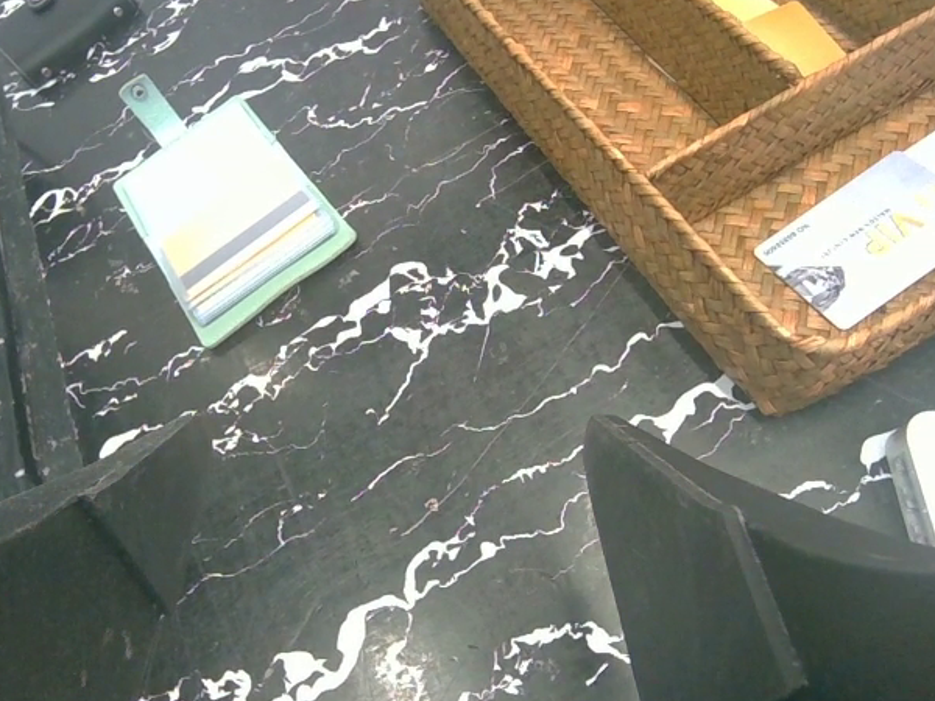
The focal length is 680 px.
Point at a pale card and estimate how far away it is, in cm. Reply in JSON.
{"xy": [929, 201], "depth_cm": 30.3}
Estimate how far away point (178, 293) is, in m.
0.378
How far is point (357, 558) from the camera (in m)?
0.307
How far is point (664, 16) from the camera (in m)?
0.348
